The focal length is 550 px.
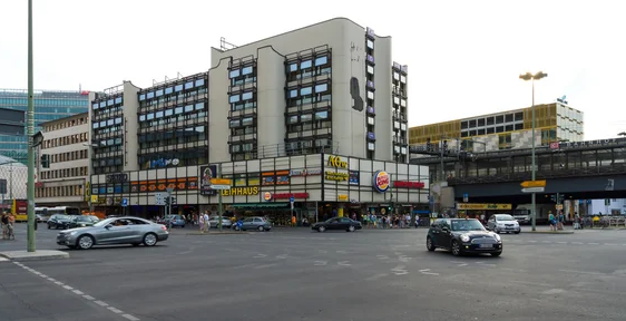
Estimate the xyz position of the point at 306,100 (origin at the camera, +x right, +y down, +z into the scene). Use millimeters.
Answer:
(-748, -7279, 67051)

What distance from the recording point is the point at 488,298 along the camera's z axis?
10.6 meters

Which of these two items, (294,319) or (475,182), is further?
(475,182)

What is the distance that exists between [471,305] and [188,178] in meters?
66.9

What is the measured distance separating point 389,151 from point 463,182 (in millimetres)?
15637

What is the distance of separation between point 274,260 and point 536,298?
10.4m

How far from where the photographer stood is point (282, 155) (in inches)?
2634

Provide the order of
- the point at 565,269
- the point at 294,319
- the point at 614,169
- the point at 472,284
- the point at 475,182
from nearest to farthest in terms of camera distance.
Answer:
the point at 294,319 → the point at 472,284 → the point at 565,269 → the point at 614,169 → the point at 475,182

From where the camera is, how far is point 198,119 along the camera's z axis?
254 ft

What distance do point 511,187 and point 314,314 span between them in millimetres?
69724

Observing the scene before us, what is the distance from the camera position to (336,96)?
64077 millimetres

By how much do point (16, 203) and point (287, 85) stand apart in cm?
3913

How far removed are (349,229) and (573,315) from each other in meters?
39.6

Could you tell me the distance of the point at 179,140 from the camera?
79816 millimetres

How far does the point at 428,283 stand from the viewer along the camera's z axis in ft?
41.5

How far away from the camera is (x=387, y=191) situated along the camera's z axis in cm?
6686

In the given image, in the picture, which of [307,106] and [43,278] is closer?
[43,278]

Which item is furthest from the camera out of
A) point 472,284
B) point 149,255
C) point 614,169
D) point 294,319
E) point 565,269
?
point 614,169

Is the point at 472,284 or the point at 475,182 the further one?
the point at 475,182

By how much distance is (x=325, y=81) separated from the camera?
6483 cm

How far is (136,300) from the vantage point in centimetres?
1056

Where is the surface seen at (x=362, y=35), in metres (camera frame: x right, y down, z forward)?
(6.04, -15.27, 66.83)

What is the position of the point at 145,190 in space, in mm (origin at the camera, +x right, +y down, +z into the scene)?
(-24179, 4251, 79513)
